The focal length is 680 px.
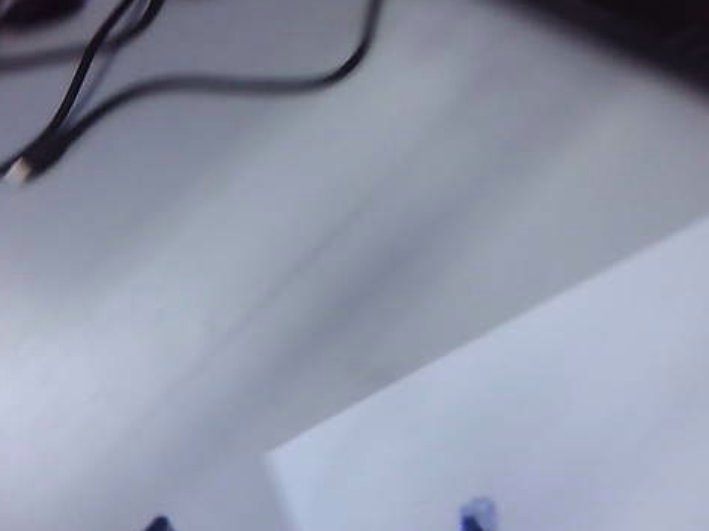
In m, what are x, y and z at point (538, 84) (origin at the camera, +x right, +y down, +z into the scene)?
(0.079, -0.078, 0.292)

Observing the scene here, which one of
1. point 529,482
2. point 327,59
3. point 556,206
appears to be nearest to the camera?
point 529,482

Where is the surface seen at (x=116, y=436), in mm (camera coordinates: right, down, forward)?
(-94, 68, 275)

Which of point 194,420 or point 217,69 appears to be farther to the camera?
point 217,69

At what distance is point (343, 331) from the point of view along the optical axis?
0.27 m

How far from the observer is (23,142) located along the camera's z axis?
0.33 meters

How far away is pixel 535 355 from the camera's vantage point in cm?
25.7

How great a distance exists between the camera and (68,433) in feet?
0.92

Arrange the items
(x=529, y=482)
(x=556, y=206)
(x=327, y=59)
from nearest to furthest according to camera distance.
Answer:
1. (x=529, y=482)
2. (x=556, y=206)
3. (x=327, y=59)

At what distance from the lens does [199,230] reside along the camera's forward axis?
0.980 feet

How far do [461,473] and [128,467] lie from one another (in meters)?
0.13

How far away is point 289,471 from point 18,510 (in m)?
0.11

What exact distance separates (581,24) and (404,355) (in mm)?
157

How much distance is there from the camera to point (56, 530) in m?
0.27

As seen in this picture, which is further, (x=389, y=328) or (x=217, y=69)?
(x=217, y=69)

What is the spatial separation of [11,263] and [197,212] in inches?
3.40

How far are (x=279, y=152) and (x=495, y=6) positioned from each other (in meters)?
0.12

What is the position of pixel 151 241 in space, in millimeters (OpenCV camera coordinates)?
(-88, -11, 301)

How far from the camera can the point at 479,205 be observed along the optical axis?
28.0cm

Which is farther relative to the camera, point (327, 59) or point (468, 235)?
point (327, 59)

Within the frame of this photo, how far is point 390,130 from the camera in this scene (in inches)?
11.73

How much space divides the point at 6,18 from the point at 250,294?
201mm

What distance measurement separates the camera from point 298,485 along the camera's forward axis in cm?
25.7
